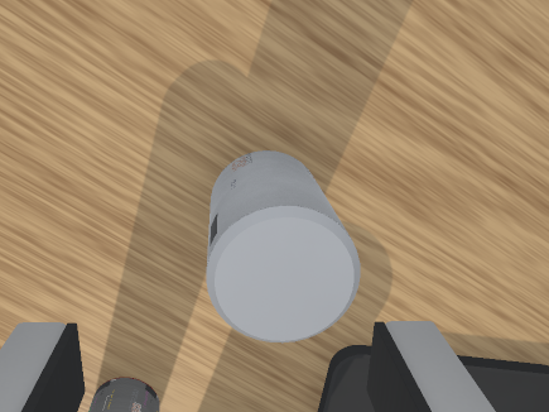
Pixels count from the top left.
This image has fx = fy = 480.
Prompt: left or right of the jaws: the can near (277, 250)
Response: right

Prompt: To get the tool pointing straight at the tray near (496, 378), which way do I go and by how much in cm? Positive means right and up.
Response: [+21.3, -18.9]

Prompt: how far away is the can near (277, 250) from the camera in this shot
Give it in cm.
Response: 22.2

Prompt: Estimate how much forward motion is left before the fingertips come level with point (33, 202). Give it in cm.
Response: 21.5

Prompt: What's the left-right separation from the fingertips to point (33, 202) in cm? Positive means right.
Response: -13.1

